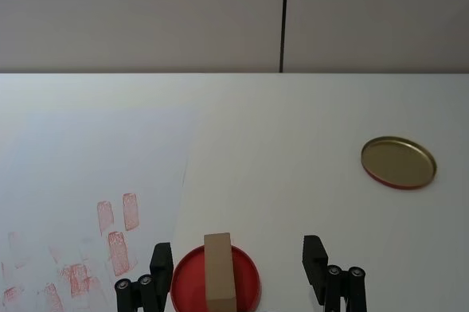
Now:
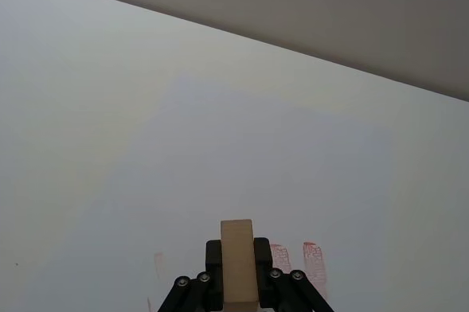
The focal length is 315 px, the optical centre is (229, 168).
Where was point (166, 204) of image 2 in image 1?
[20, 200]
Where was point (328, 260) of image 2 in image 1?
[139, 200]
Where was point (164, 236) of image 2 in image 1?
[19, 221]
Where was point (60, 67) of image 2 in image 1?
out of view
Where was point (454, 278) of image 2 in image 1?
[225, 184]
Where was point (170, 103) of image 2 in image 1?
[23, 135]
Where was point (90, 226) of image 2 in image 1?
out of view
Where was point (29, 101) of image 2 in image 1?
out of view
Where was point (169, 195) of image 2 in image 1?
[22, 194]
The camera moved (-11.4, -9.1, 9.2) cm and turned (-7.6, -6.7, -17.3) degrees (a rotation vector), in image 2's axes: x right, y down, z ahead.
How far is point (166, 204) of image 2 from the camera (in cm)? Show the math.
Match in image 1: (20, 200)
Lens distortion: small
With the camera's turn undone = (20, 200) rotated by (7.6, 6.7, 17.3) degrees = (74, 103)
Disparity in y = 103 - 204 = -101 px
Pixels from centre = 103 - 168 = -65 px
Depth = (focal length * move down - pixels from centre * move ahead) / disparity = (315 * (-9.1) - (-65) * 9.2) / (-101) = (-2866.5 - (-598)) / (-101) = -2268.5 / (-101) = 22.5 cm
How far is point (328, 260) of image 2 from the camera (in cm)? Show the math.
Match in image 1: (139, 200)
Lens distortion: small
With the camera's turn undone = (139, 200) rotated by (7.6, 6.7, 17.3) degrees = (178, 136)
Disparity in x = 178 - 328 = -150 px
Pixels from centre = 178 - 229 = -51 px
Depth = (focal length * move right - pixels from centre * move ahead) / disparity = (315 * (-11.4) - (-51) * 9.2) / (-150) = (-3591 - (-469.2)) / (-150) = -3121.8 / (-150) = 20.8 cm
